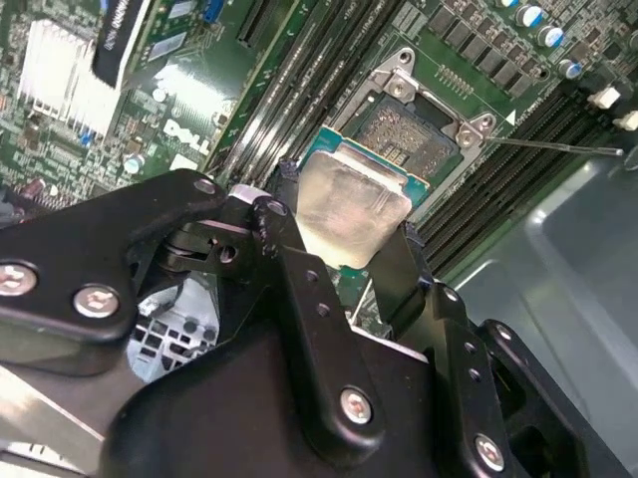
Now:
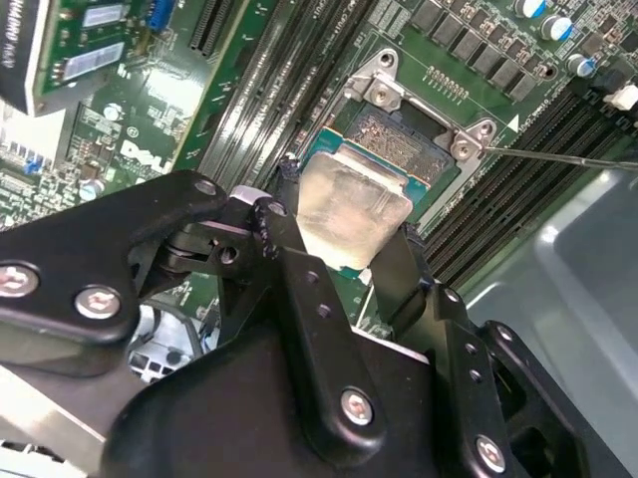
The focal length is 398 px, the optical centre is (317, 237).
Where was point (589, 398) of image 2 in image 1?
[567, 350]
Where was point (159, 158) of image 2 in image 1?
[197, 137]
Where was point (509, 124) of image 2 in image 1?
[507, 118]
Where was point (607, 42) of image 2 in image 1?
[592, 50]
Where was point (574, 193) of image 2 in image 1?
[561, 181]
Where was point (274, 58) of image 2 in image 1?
[309, 52]
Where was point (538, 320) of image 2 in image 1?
[529, 293]
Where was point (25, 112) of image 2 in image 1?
[113, 86]
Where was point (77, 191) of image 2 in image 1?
[120, 164]
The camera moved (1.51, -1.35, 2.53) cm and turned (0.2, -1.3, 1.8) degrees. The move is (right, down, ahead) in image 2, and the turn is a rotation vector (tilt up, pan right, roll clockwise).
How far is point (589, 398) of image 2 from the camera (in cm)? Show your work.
Match in image 1: (567, 350)
Lens distortion: small
Without the rotation = (567, 350) rotated by (-0.2, 1.3, -1.8) degrees = (584, 345)
Shift in y = 345 - 398 = -53 px
Pixels from centre = 345 - 237 = 108 px
Depth = (focal length · move down - pixels from centre · move ahead) / shift = (398 · (-1.35) - 108 · 2.53) / (-53) = (-537.3 - 273.24) / (-53) = -810.54 / (-53) = 15.3 cm
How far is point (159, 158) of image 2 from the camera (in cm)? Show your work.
Match in image 1: (197, 137)
Lens distortion: small
Without the rotation = (197, 137) rotated by (-0.2, 1.3, -1.8) degrees = (204, 143)
Shift in x = 204 - 159 = 45 px
Pixels from centre = 204 - 317 = -113 px
Depth = (focal length · move right - pixels from centre · move ahead) / shift = (398 · 1.51 - (-113) · 2.53) / 45 = (600.98 - (-285.89)) / 45 = 886.87 / 45 = 19.7 cm
